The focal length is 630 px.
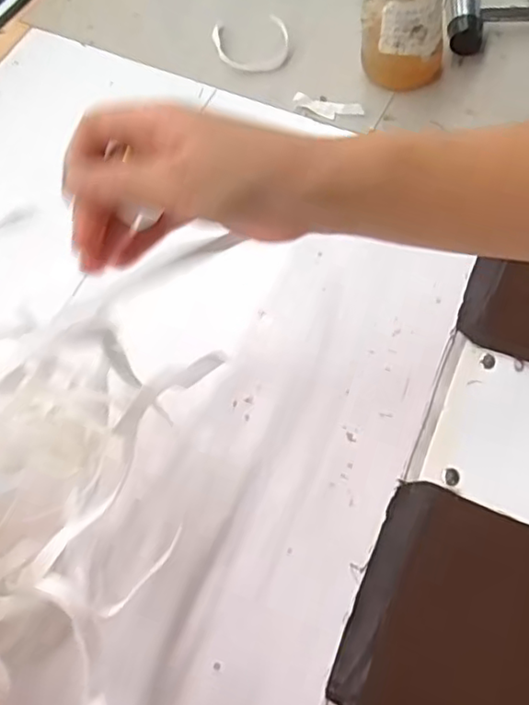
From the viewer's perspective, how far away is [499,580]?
0.342 m

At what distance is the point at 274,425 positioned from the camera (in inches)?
15.70

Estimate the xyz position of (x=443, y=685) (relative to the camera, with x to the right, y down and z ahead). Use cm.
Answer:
(8.8, 15.6, 32.9)

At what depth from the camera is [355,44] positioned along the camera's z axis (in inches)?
19.02

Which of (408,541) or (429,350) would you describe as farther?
(429,350)

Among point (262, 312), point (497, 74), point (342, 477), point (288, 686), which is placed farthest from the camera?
point (497, 74)

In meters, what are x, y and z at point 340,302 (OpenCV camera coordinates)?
(0.052, -0.035, 0.423)

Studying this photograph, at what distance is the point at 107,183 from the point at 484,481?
0.834 feet

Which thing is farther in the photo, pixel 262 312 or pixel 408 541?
pixel 262 312

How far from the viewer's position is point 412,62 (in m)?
0.449

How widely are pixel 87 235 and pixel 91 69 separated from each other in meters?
0.329

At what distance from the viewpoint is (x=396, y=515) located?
0.359 meters

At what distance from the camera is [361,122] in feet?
1.553

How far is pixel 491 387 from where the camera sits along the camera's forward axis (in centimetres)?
37.7

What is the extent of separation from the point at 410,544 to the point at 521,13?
42.1cm

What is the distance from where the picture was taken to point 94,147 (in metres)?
0.283

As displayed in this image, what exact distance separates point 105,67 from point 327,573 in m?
0.445

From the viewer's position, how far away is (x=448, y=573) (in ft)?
1.138

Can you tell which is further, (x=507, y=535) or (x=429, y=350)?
(x=429, y=350)

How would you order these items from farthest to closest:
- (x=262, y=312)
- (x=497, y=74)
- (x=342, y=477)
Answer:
(x=497, y=74) > (x=262, y=312) > (x=342, y=477)

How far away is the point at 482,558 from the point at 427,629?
0.045 metres

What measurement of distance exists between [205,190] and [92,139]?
64 mm

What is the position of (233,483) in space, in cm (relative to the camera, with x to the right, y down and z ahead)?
(-1.6, 7.3, 39.0)
